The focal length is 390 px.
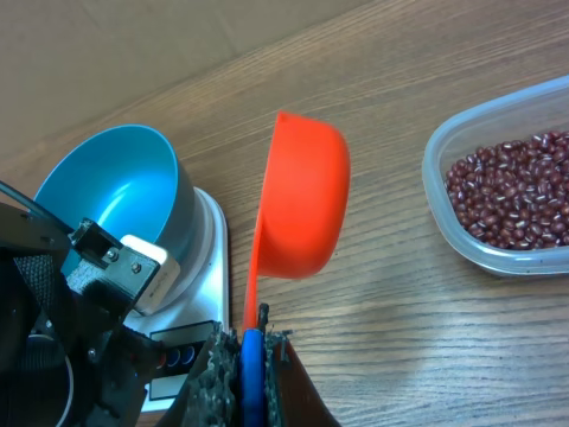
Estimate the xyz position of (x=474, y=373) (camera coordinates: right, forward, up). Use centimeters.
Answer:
(12.3, 25.7, -10.4)

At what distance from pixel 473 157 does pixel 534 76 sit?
133 millimetres

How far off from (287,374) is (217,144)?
1.356 feet

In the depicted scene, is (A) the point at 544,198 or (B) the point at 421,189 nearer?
(A) the point at 544,198

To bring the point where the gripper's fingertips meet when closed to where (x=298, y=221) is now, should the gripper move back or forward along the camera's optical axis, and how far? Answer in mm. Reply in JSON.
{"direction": "forward", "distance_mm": 28}

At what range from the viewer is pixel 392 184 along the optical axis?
34.6cm

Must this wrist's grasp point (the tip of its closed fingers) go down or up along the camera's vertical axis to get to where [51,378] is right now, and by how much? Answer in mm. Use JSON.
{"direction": "down", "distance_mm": 52}

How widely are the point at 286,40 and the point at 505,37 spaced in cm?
25.3

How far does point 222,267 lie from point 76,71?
1.320ft

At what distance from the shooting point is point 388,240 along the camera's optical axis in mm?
323

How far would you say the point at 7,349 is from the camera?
0.152 metres

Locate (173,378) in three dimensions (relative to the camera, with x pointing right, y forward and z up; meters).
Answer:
(-0.092, 0.312, -0.137)

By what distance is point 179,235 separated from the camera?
30.8 centimetres

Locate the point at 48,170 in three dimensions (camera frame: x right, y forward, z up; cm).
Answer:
(-37.3, 58.0, 6.8)

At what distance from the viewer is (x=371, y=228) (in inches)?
13.12

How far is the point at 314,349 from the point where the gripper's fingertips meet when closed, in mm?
220

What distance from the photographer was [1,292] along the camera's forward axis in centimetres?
14.3

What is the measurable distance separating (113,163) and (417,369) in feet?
1.060

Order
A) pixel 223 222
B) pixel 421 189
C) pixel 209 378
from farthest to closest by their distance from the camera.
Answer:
pixel 223 222 → pixel 421 189 → pixel 209 378

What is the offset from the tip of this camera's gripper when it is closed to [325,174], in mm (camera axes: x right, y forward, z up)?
(19, 32, 47)

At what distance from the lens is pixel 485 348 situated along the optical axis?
26.2 centimetres

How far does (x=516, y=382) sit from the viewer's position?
24.7 centimetres

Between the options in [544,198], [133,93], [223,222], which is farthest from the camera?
[133,93]

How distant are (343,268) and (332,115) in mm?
174

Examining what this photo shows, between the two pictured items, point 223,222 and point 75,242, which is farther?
point 223,222

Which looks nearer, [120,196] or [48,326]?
[48,326]

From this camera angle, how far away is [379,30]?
0.451m
